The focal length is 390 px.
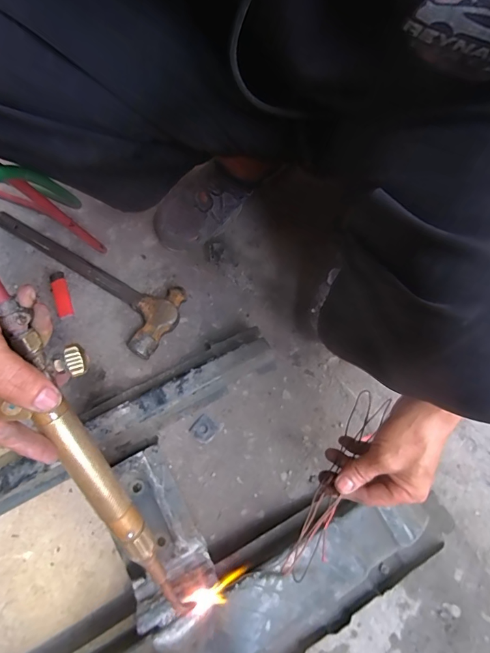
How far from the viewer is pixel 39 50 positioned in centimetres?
25.2

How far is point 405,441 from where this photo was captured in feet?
1.169

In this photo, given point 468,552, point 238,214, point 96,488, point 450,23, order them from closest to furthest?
point 450,23, point 96,488, point 468,552, point 238,214

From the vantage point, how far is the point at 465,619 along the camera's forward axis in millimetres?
500

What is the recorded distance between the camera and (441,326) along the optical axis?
169mm

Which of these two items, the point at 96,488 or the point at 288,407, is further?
the point at 288,407

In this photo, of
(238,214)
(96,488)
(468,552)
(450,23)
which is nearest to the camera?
(450,23)

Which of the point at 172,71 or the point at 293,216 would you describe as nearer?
the point at 172,71

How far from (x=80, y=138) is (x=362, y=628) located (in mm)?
637

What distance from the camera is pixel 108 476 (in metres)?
0.303

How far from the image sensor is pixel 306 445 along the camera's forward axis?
0.559 meters

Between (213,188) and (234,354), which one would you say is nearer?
(234,354)

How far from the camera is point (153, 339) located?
56.9 cm

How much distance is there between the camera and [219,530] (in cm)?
52.7

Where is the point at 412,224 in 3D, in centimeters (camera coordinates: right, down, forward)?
(7.8, -4.8, 18.4)

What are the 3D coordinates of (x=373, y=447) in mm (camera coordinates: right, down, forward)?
(125, 118, 378)

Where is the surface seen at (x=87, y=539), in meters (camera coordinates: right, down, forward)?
(-0.218, 0.293, 0.523)

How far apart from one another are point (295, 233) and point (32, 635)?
66.2 centimetres

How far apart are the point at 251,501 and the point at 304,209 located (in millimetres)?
438

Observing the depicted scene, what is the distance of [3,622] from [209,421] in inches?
14.63

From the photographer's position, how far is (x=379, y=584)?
18.76 inches

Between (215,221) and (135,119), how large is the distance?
30.7cm

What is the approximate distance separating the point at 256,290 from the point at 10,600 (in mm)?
548
